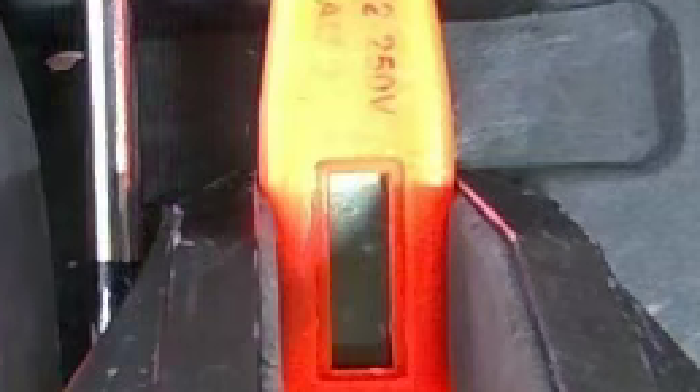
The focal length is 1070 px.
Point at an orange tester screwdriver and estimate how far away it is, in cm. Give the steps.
Position in the image: (355, 152)
Endpoints: (260, 134), (452, 131)
Size in pixels = √((452 - 260)² + (134 - 131)²) = 192 px
Actual size ≈ 1.6 cm
Distance from the camera = focal length × actual size / size in pixels = 1070 × 1.6 / 192 = 8.9 cm
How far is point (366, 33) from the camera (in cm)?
8.9
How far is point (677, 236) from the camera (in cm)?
11.6
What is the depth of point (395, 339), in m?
0.089
